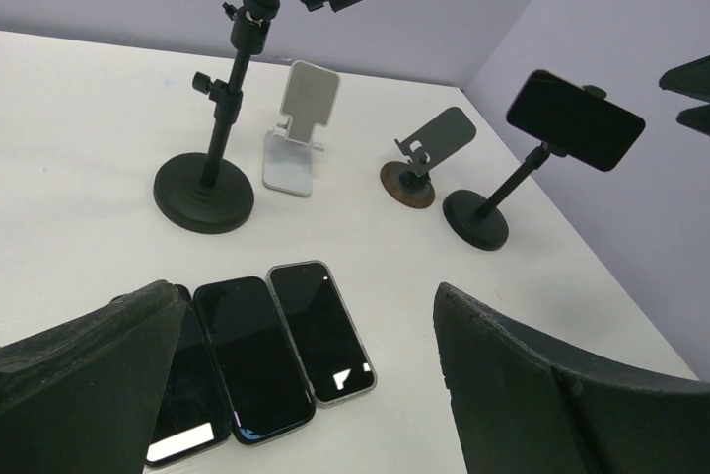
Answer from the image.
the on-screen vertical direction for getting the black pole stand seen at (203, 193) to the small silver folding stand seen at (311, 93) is up
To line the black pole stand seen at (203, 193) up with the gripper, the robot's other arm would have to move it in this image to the right.
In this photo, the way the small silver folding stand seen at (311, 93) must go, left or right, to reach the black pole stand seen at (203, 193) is left.
